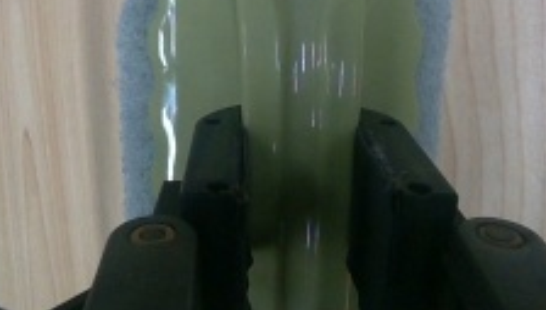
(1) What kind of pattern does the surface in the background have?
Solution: It has a light wood-grain pattern.
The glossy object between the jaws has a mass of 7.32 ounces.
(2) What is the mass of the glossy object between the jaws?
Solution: 7.32 ounces
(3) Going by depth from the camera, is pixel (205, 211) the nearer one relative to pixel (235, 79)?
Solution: yes
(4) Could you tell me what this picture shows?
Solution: Two dark gripper fingers are positioned over a shiny green object with a fuzzy blue-grey border, lying on a pale wood-look surface.
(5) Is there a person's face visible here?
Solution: No, there isn't.
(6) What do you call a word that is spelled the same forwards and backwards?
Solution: It is called a palindrome.
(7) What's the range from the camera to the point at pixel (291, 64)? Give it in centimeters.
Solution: 9.4 cm
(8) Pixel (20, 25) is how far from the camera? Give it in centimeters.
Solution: 21.5 cm
